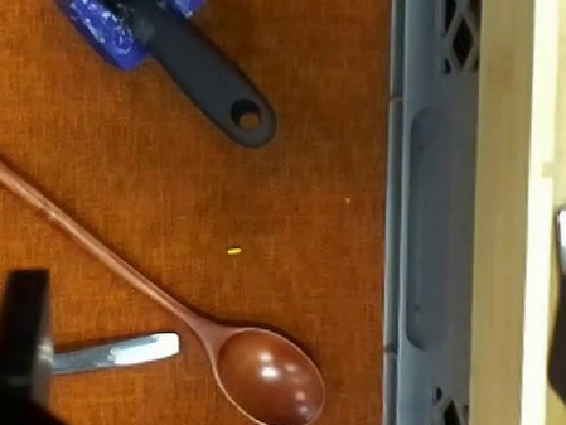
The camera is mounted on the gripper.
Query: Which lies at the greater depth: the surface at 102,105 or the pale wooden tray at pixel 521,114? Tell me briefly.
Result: the surface at 102,105
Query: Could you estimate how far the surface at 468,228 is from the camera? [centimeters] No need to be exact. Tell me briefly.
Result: About 42 centimeters.
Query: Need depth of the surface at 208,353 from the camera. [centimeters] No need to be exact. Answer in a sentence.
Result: The depth is 46 centimeters.
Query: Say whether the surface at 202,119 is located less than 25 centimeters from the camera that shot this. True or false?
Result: False
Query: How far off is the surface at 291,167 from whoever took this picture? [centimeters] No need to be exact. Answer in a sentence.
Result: I'd estimate 47 centimeters.
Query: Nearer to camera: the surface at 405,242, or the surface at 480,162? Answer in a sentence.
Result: It's the surface at 480,162.
